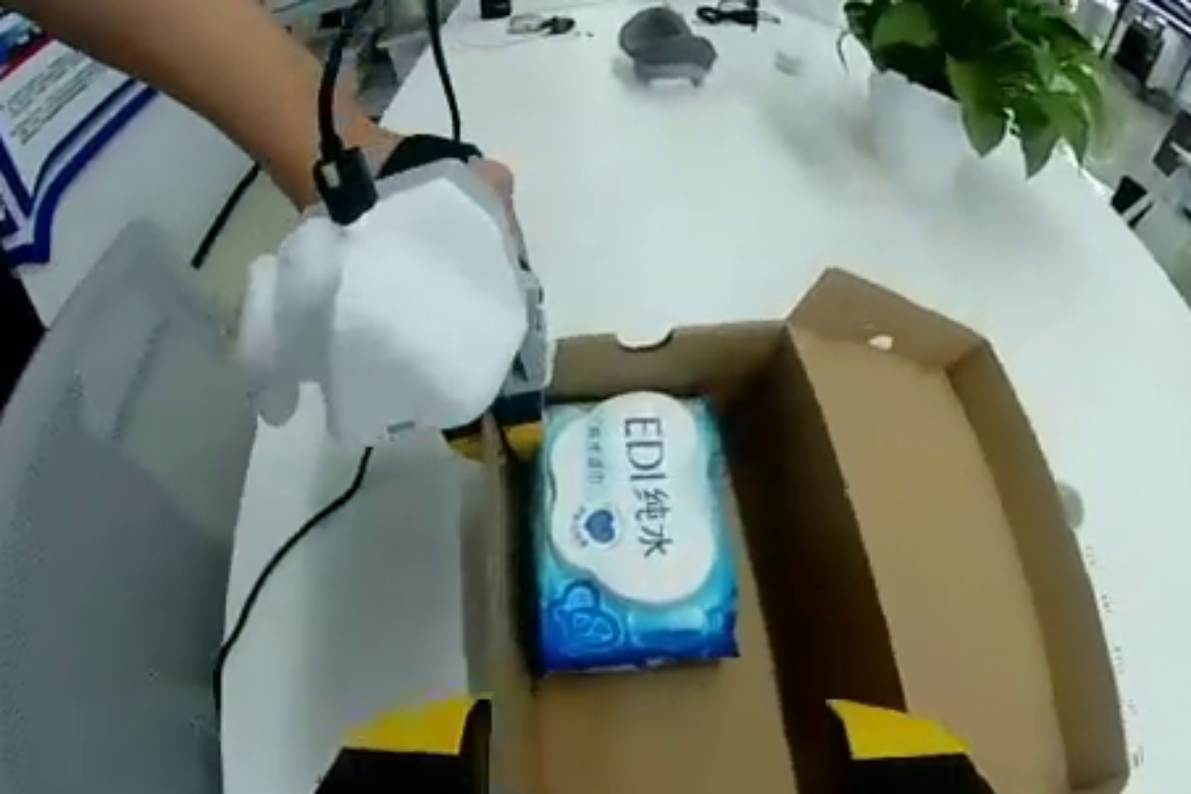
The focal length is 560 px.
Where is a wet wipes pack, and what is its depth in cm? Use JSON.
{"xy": [634, 537], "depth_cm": 24.3}
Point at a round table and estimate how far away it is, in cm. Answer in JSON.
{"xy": [698, 211], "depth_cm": 46.6}
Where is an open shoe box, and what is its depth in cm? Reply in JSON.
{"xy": [910, 579], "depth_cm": 21.9}
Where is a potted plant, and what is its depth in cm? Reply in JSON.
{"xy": [968, 43], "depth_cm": 35.7}
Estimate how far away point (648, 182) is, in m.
0.486
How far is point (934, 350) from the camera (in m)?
0.314
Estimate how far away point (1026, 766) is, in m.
0.198
